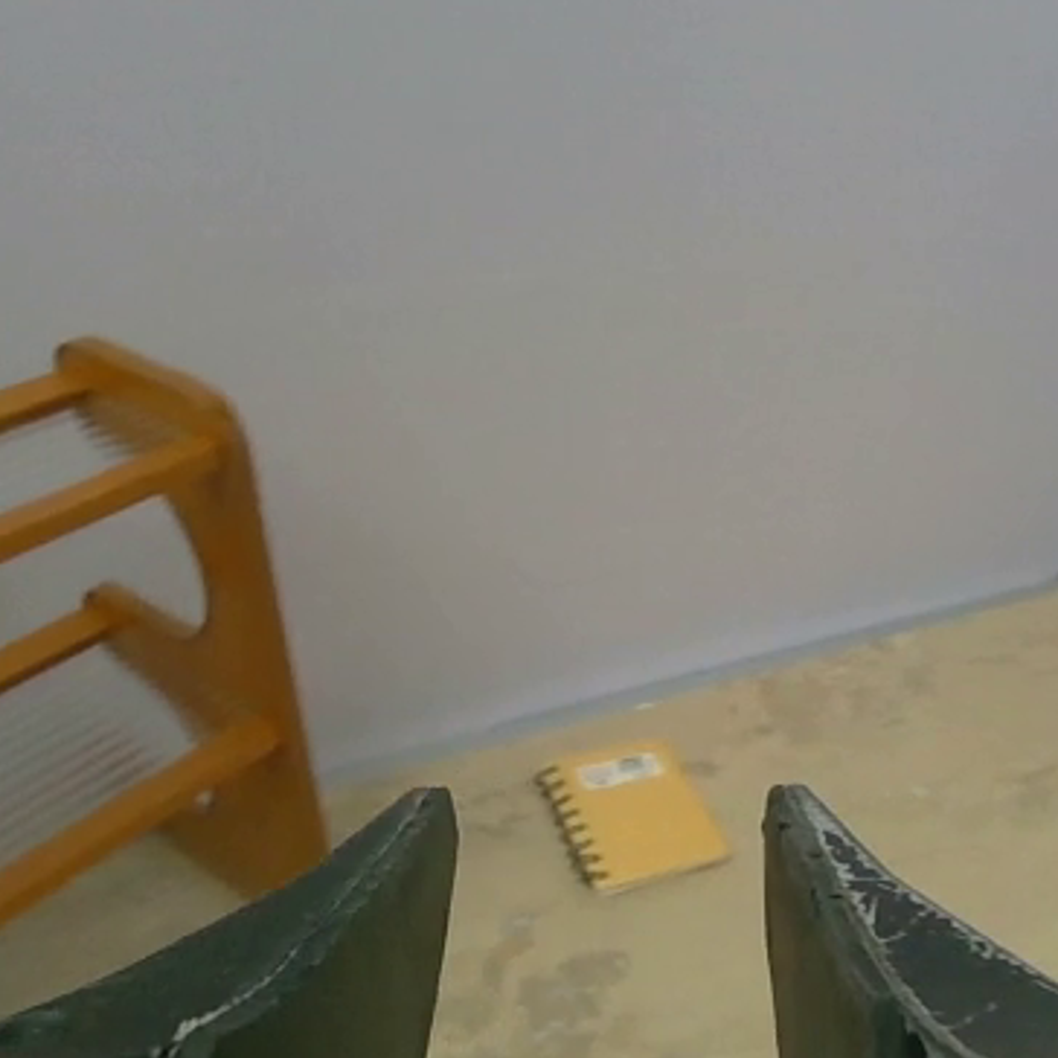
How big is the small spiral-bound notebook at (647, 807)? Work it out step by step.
Physical size ≈ 8.5 cm
Opposite edges: (567, 844), (694, 786)
Apparent size = √((694 − 567)² + (844 − 786)²) = 140 px
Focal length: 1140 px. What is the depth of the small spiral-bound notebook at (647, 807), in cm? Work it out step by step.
Distance from the camera = focal length × physical size / apparent size = 1140 × 8.5 / 140 = 69.2 cm
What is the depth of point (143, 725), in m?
0.511
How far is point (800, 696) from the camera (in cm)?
76.8
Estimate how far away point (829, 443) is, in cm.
75.6
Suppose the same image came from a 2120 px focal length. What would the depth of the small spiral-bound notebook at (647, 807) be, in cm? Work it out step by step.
Distance from the camera = focal length × physical size / apparent size = 2120 × 8.5 / 140 = 128.7 cm
